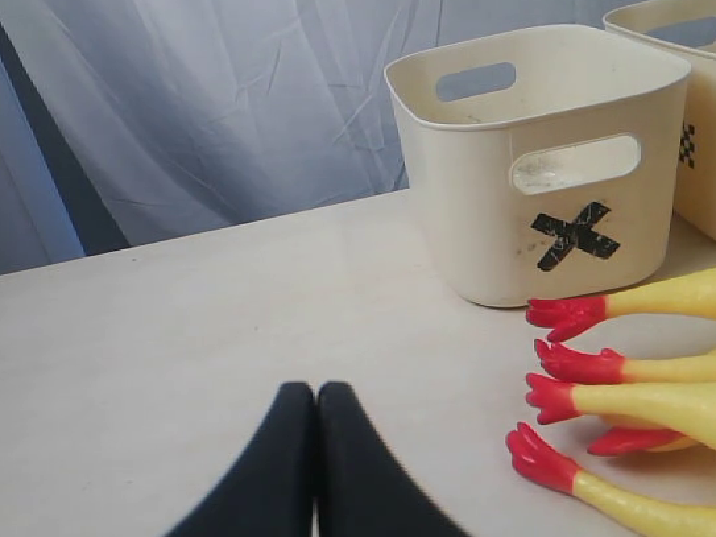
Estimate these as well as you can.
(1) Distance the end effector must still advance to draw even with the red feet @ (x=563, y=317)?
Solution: around 19.7 centimeters
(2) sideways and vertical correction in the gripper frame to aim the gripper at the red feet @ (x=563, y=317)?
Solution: right 12.6 centimeters, down 7.4 centimeters
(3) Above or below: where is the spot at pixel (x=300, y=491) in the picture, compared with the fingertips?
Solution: below
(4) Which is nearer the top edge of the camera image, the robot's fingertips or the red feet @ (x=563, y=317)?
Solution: the red feet @ (x=563, y=317)
